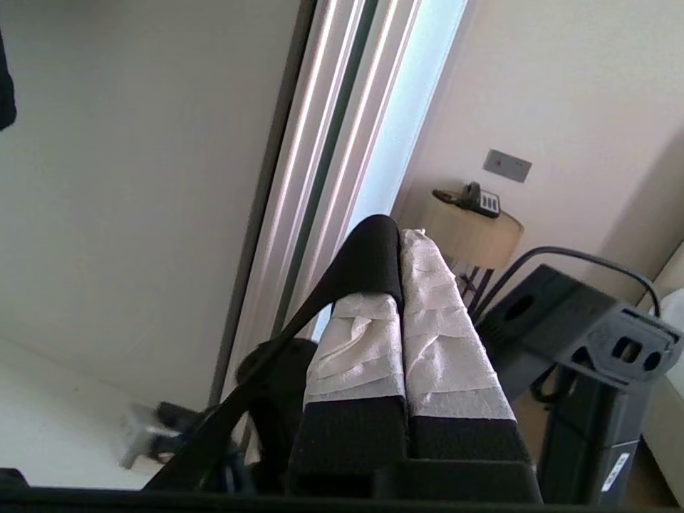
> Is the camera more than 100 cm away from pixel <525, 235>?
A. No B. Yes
B
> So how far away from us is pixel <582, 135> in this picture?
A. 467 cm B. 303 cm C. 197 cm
C
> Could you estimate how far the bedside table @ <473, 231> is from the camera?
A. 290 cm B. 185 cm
B
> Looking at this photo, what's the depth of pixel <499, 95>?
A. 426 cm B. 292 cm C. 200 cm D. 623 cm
C
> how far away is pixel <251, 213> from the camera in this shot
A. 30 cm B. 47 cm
B
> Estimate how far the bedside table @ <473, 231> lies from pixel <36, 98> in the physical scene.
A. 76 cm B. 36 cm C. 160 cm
C
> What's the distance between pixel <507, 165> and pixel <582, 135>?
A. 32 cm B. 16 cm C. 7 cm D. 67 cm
A
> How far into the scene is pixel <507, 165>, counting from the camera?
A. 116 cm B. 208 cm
B
